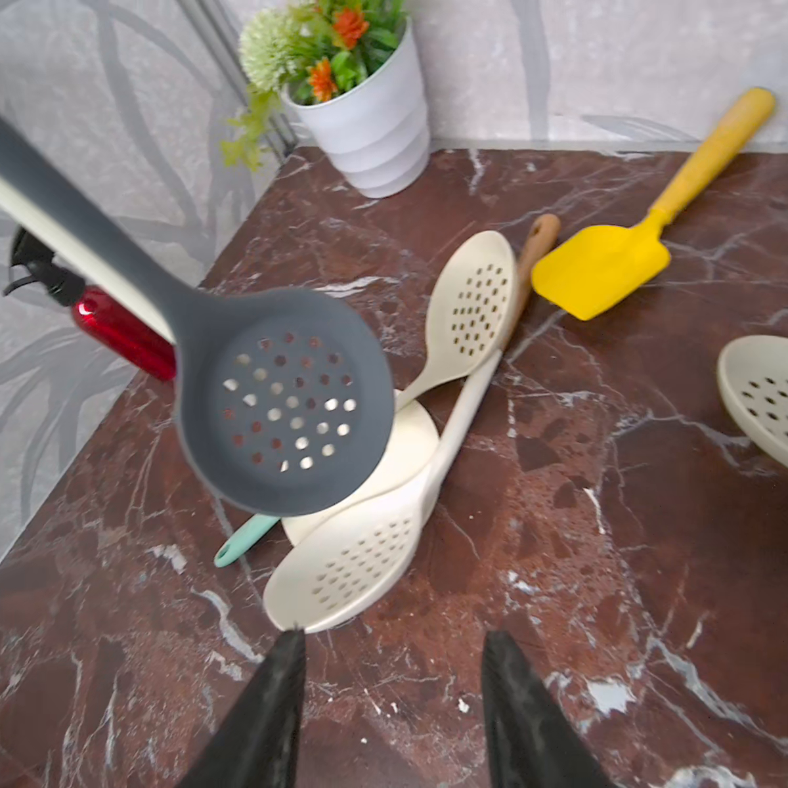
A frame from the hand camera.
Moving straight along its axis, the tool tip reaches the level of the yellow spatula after 27.3 cm.
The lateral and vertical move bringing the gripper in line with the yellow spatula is 15.9 cm to the right and 2.6 cm up.
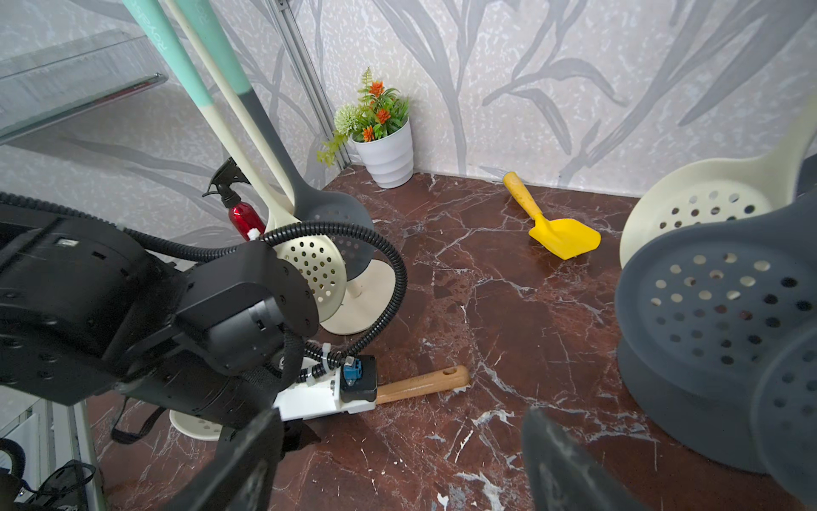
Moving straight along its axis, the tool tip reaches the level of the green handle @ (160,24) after 18.7 cm.
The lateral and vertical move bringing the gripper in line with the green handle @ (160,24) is 17.2 cm to the left and 13.5 cm up.
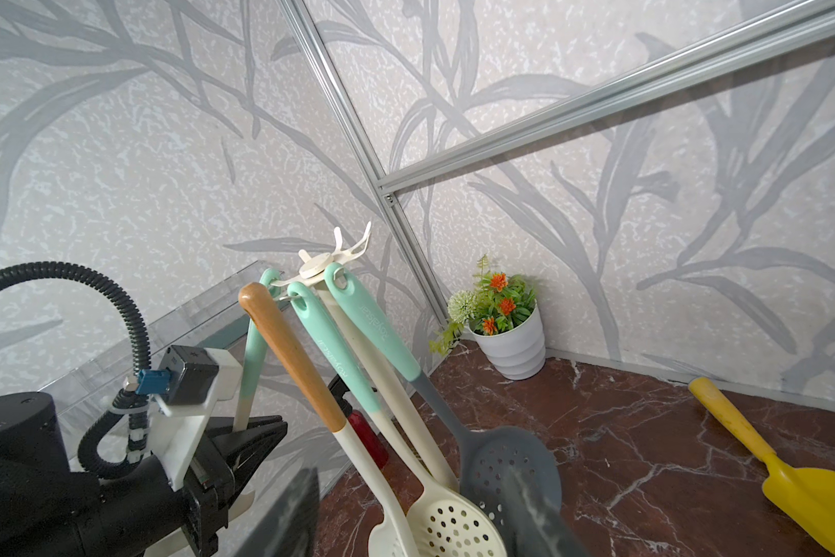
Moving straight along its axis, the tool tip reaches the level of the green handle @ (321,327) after 14.9 cm.
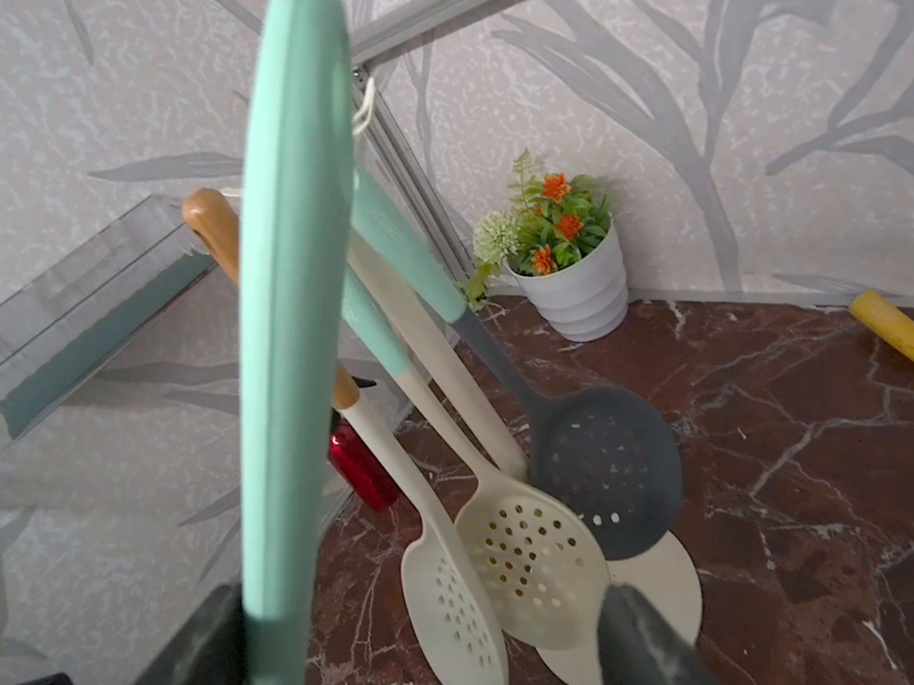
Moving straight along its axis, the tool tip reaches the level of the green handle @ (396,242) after 17.8 cm.
